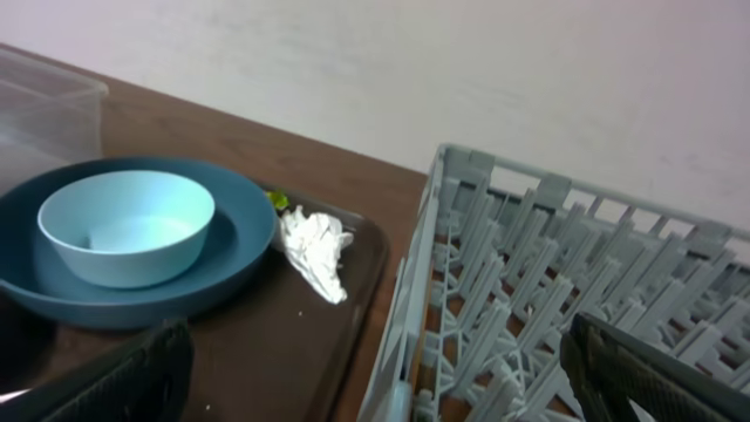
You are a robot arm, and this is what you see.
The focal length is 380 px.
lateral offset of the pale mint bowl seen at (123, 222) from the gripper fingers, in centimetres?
left 22.6 cm
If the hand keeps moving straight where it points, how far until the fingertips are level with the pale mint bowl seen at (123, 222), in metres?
0.233 m
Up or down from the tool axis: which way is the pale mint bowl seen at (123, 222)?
down
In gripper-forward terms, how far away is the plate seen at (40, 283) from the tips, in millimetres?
150 mm
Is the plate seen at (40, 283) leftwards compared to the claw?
yes
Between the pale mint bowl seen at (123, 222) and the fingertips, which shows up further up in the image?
the pale mint bowl seen at (123, 222)
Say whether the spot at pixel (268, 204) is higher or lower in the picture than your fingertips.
higher
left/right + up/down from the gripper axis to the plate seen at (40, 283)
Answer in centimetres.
left 23.9 cm, down 9.0 cm
